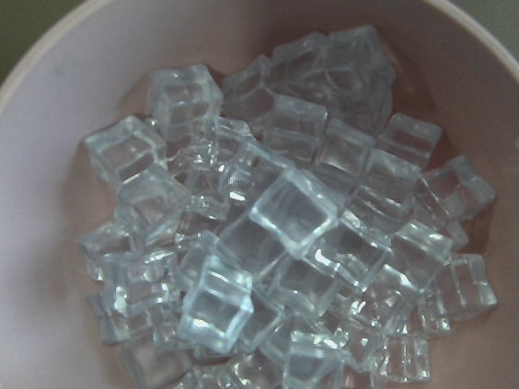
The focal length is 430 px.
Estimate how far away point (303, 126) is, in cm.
17.1
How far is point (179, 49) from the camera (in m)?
0.16
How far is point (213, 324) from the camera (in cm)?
14.6
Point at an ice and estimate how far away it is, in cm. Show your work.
Pixel: (127, 147)
Endpoints: (92, 164), (159, 136)
Size in the image = √((159 − 92)² + (164 − 136)²) = 73 px
Real size ≈ 2.9 cm
Distance from the camera = focal length × real size / size in the image = 430 × 2.9 / 73 = 17.1 cm
